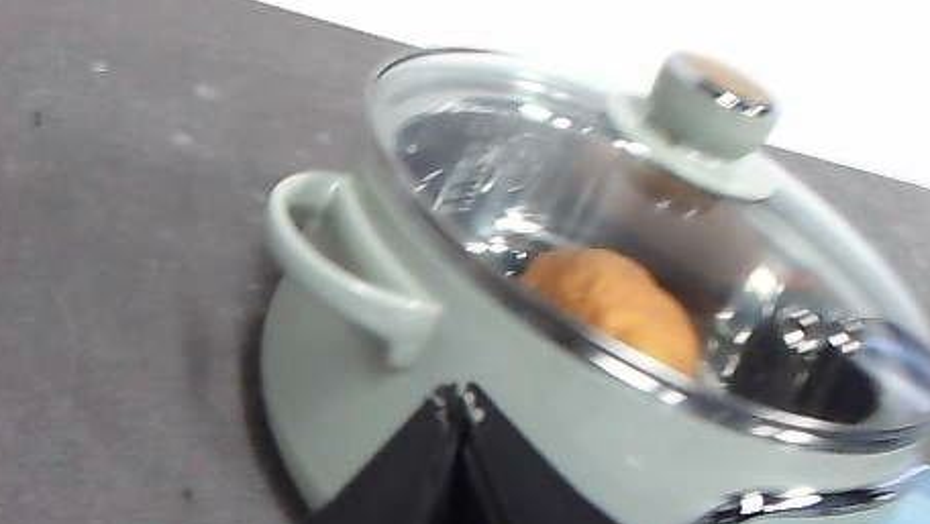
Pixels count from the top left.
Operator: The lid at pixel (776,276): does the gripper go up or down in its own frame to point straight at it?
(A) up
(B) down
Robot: (B)
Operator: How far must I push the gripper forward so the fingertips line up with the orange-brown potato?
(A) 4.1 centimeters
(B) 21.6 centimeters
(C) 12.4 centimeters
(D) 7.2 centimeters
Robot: (B)
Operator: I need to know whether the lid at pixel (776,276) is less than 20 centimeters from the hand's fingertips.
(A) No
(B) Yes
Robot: (A)
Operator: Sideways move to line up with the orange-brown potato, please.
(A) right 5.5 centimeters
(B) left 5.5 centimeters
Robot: (A)
